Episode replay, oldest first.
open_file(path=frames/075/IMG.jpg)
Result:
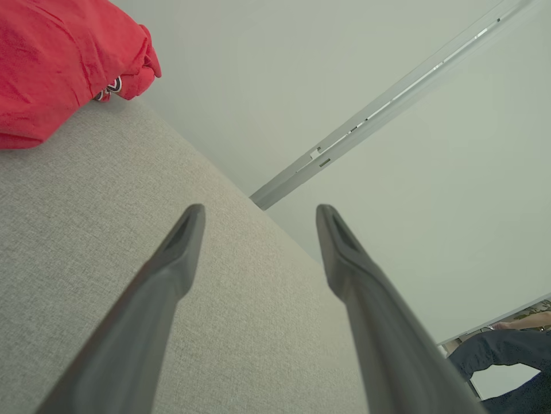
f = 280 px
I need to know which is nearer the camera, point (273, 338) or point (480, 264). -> Point (273, 338).
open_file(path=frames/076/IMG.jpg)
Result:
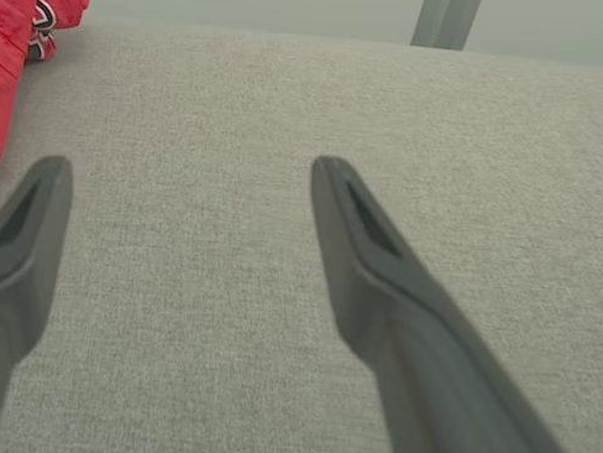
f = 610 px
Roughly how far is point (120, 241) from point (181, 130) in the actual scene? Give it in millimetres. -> 96 mm.
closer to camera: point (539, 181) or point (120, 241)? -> Point (120, 241).
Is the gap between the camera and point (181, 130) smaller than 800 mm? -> Yes.
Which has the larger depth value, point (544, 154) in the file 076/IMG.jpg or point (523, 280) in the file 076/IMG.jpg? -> Point (544, 154) in the file 076/IMG.jpg.
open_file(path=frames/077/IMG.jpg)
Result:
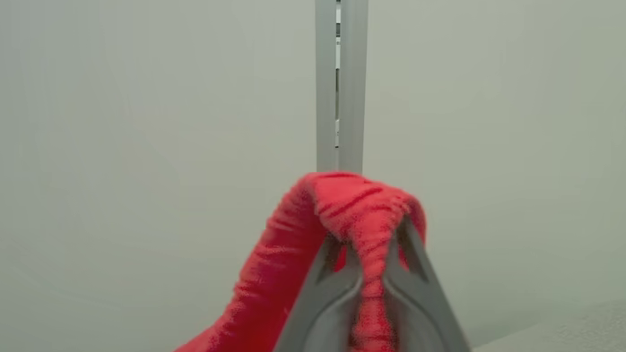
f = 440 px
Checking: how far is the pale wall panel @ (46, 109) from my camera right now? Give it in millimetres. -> 521 mm.
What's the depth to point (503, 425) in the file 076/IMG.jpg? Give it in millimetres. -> 71 mm.
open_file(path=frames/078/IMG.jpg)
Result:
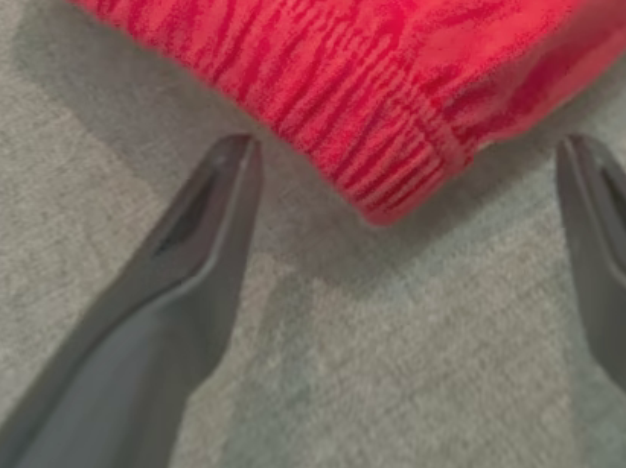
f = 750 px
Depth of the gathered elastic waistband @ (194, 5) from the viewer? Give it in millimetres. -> 102 mm.
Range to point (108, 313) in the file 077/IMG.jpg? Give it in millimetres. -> 616 mm.
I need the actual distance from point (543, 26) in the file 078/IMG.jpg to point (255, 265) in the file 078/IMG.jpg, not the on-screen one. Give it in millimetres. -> 62 mm.
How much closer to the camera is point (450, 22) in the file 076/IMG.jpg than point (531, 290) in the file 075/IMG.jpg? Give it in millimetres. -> 351 mm.
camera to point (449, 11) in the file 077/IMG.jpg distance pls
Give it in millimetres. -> 653 mm.
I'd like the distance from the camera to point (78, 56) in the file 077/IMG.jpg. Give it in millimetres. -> 517 mm.
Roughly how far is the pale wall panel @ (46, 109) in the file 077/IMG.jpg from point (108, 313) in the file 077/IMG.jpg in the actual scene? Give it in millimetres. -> 284 mm.
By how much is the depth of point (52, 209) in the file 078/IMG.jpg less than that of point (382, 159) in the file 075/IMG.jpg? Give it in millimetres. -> 691 mm.
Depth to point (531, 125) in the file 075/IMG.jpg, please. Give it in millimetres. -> 809 mm.
